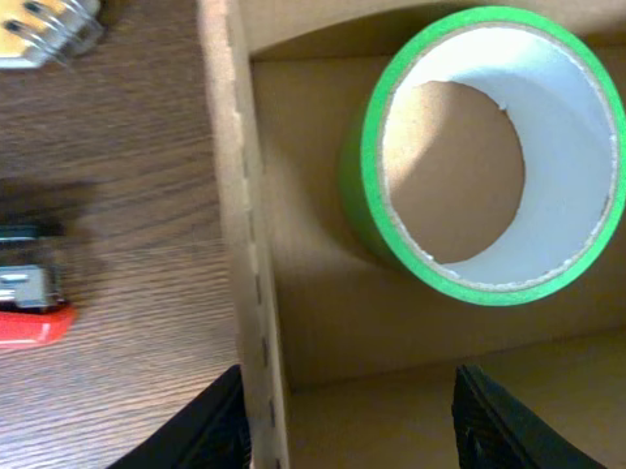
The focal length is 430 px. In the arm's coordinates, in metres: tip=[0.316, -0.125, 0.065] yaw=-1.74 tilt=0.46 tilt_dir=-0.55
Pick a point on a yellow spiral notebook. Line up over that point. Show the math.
Yellow spiral notebook: at (0, 33)
Spot straight below the gripper: (322, 314)
Error right in the picture ≈ -0.104 m
Error up in the picture ≈ 0.096 m
Picture right, in the arm's axes = (cos(yaw), sin(yaw)) = (cos(-1.74), sin(-1.74)) = (-0.168, -0.986)
Picture up, in the arm's axes = (-sin(yaw), cos(yaw)) = (0.986, -0.168)
Move = error right · picture right + error up · picture up = -0.104 · (-0.168, -0.986) + 0.096 · (0.986, -0.168) = (0.112, 0.086) m
New position = tip + move = (0.316, -0.125) + (0.112, 0.086) = (0.428, -0.039) m
Length of the move = √(0.112² + 0.086²) = 0.141 m
Lined up before moving (within 0.02 m)? 0.141 ≥ 0.02, so no
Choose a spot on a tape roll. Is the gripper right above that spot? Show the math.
Tape roll: at (496, 50)
Spot straight below the gripper: (322, 314)
Error right in the picture ≈ 0.055 m
Error up in the picture ≈ 0.096 m
Picture right, in the arm's axes = (cos(yaw), sin(yaw)) = (cos(-1.74), sin(-1.74)) = (-0.168, -0.986)
Picture up, in the arm's axes = (-sin(yaw), cos(yaw)) = (0.986, -0.168)
Move = error right · picture right + error up · picture up = 0.055 · (-0.168, -0.986) + 0.096 · (0.986, -0.168) = (0.085, -0.070) m
New position = tip + move = (0.316, -0.125) + (0.085, -0.070) = (0.401, -0.195) m
Length of the move = √(0.085² + (-0.070)²) = 0.110 m
Lined up (within 0.02 m)? 0.110 ≥ 0.02, so no
